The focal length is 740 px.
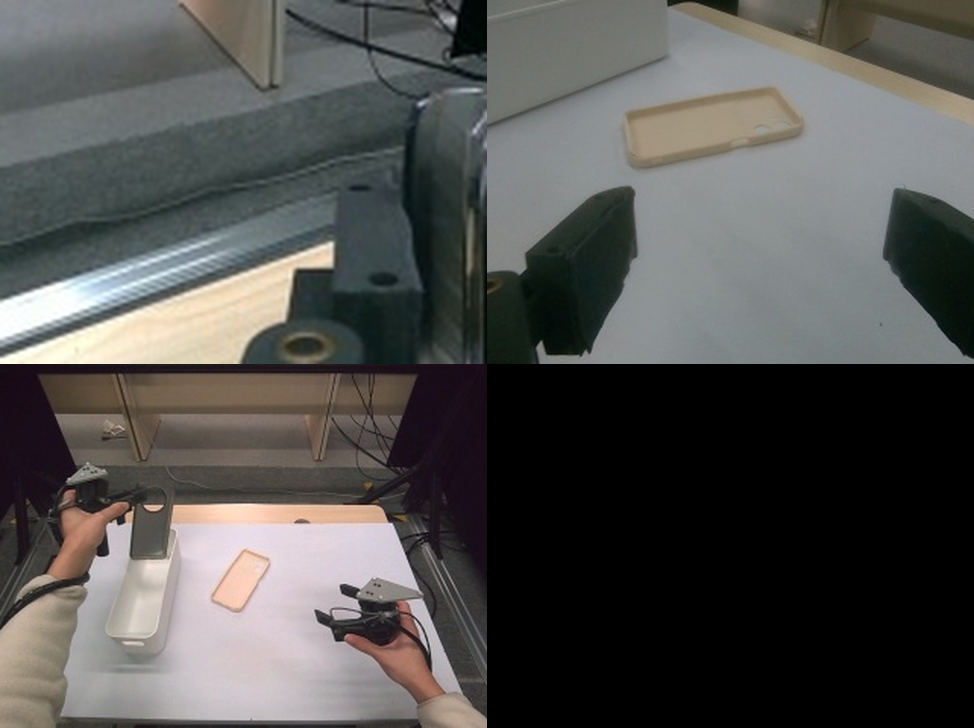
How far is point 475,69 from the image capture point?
1887 millimetres

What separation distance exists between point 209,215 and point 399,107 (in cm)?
60.3

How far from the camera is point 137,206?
1.555m

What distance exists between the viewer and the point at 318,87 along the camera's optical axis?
1900 millimetres

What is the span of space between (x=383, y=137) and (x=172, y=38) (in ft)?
2.349

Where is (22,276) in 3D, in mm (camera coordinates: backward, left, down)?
(-1414, 386, 171)

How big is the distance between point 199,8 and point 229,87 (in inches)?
13.42

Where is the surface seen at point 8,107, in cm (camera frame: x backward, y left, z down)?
(-186.1, 53.9, -17.7)

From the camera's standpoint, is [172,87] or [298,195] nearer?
[298,195]

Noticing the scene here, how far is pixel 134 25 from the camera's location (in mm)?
2192

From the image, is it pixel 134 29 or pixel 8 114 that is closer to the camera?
pixel 8 114

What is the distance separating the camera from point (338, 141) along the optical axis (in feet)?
5.619

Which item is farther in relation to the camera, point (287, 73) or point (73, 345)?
point (287, 73)

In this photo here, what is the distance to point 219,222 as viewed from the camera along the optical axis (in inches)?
59.23

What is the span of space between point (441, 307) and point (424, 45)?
2.057 meters

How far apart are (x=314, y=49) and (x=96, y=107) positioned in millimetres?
608

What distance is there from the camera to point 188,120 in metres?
1.796

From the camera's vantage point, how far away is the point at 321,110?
1818 mm

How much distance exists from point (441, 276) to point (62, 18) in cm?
225.0

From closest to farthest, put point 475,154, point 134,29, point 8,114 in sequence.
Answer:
point 475,154
point 8,114
point 134,29

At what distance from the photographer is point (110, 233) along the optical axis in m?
1.495

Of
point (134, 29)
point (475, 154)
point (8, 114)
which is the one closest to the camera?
point (475, 154)

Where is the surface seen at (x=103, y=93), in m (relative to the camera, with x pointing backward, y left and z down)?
(-1.896, 0.329, -0.217)
